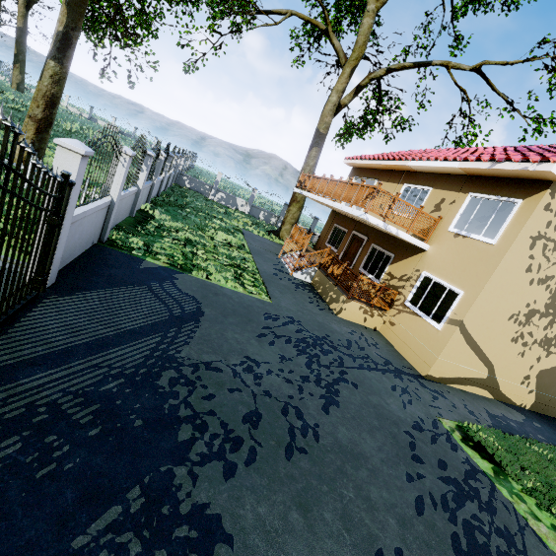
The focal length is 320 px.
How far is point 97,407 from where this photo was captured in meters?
3.90

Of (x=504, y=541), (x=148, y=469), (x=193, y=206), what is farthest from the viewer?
(x=193, y=206)

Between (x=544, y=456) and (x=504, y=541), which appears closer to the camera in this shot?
(x=504, y=541)

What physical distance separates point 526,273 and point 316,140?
16349 millimetres

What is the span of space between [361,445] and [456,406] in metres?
5.01

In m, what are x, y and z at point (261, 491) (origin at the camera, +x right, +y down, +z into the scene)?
(-0.19, 2.56, 3.75)

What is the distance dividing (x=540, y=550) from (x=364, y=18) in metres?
25.9

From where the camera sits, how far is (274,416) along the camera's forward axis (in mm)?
5098

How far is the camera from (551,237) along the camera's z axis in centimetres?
876

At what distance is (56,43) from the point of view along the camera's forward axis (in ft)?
32.8

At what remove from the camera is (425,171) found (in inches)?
512

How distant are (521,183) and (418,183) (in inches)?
184

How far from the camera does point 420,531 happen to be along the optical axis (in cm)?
416

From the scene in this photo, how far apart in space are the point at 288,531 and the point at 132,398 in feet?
8.22

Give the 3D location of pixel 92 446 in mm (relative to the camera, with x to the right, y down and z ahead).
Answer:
(-1992, 1808, 3435)

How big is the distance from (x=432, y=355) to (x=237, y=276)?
6.86 m

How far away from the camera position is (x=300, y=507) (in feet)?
12.4

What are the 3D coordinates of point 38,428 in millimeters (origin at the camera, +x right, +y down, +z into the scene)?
(-2508, 1582, 3383)

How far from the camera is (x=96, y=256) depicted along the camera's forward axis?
7763mm

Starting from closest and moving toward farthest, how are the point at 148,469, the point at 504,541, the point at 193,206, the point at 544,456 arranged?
1. the point at 148,469
2. the point at 504,541
3. the point at 544,456
4. the point at 193,206

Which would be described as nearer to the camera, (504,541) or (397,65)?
(504,541)

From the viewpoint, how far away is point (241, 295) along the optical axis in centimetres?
955

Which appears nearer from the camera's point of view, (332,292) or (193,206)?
(332,292)
